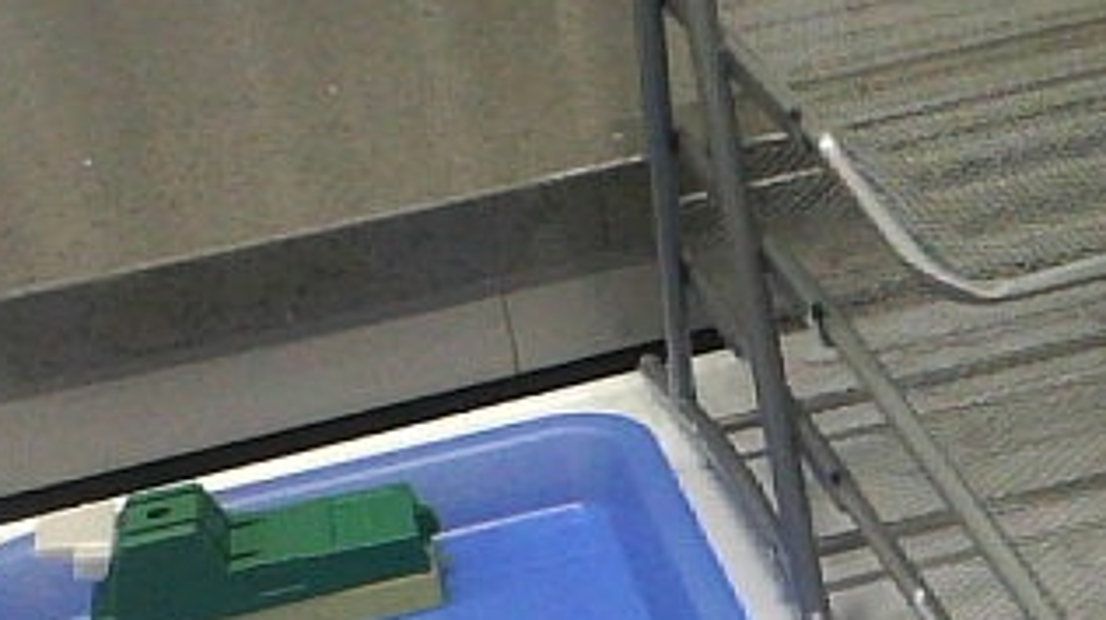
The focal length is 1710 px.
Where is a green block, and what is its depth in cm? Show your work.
Pixel: (208, 579)
Edge pixels: (94, 591), (434, 523)
Span in the image = sqrt((434 - 94)^2 + (591 - 523)^2) = 347 px
Actual span ≈ 11.7 cm
Distance = focal length * actual span / span in the image = 1710 * 11.7 / 347 = 57.7 cm
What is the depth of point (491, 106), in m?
0.79
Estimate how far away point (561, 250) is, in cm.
72.0
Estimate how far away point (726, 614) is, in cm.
52.8
